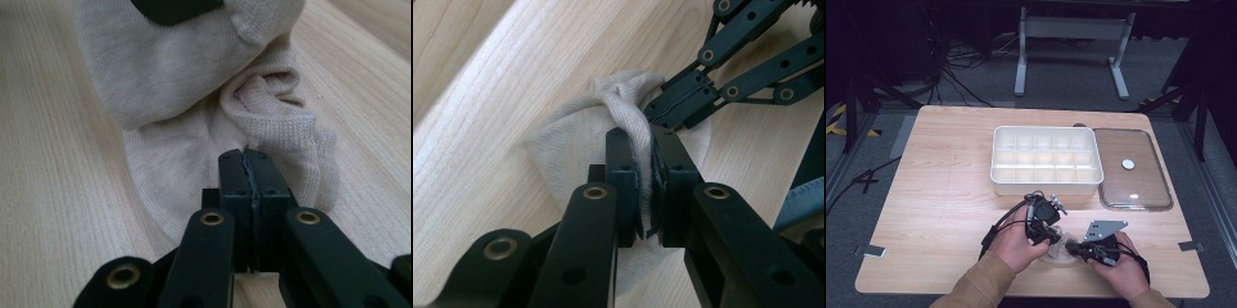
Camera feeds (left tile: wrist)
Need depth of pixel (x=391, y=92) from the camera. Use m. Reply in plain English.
Pixel (x=391, y=92) appears at a camera distance of 0.128m.
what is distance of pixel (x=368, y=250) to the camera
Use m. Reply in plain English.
The range from the camera to pixel (x=368, y=250) is 0.097m.
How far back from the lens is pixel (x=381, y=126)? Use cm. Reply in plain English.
The estimated depth of pixel (x=381, y=126) from the camera is 12.0cm.
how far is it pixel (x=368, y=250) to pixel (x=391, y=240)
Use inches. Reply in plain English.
The real-world distance between pixel (x=368, y=250) and pixel (x=391, y=240) is approximately 0.4in.
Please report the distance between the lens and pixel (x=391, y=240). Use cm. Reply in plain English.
Pixel (x=391, y=240) appears at a camera distance of 9.8cm.
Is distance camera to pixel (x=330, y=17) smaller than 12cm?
No.
